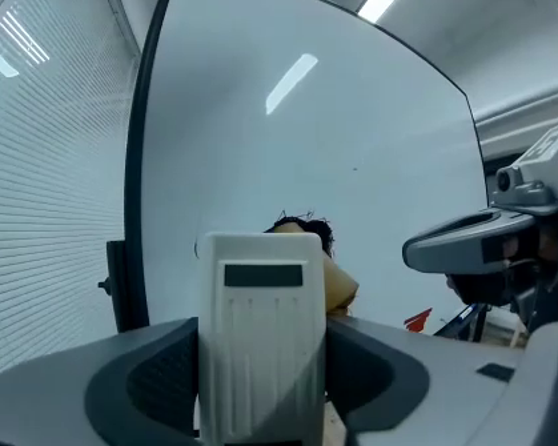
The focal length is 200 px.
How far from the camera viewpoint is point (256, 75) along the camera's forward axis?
0.288 metres

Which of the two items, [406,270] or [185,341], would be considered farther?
[406,270]

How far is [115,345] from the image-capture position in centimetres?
4.4

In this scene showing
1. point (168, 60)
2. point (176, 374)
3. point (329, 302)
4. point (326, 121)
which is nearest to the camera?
point (176, 374)

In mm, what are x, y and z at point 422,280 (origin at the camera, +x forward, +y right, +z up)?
(440, 356, -139)

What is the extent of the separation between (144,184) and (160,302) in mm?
158

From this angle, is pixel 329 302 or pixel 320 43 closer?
pixel 329 302

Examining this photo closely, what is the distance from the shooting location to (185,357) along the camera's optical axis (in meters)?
0.062

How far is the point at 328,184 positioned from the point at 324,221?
6.3cm

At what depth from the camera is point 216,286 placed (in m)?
0.076

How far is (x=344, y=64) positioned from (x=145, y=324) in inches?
23.58

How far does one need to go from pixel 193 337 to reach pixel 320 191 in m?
0.291

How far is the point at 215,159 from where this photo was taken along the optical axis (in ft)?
0.854

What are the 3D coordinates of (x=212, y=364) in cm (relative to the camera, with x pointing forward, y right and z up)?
(6.6, -2.5, -5.5)

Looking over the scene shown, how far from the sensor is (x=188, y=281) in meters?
0.242

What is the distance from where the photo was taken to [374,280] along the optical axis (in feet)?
1.216

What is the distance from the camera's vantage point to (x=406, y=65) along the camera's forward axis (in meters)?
0.484
